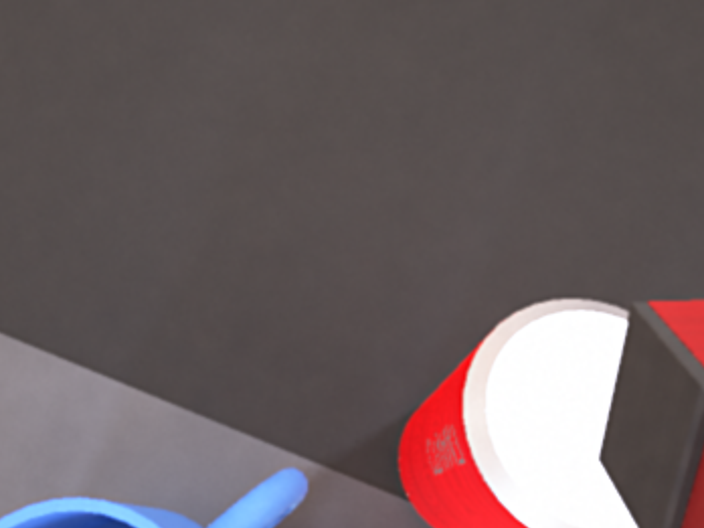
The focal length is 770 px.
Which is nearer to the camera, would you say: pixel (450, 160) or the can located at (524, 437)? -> The can located at (524, 437)
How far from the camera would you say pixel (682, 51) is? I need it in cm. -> 36.5 centimeters
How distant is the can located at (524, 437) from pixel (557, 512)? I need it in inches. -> 0.6 inches
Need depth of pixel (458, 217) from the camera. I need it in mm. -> 333 millimeters
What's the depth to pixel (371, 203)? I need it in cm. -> 33.3 centimeters
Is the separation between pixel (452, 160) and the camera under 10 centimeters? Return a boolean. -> False
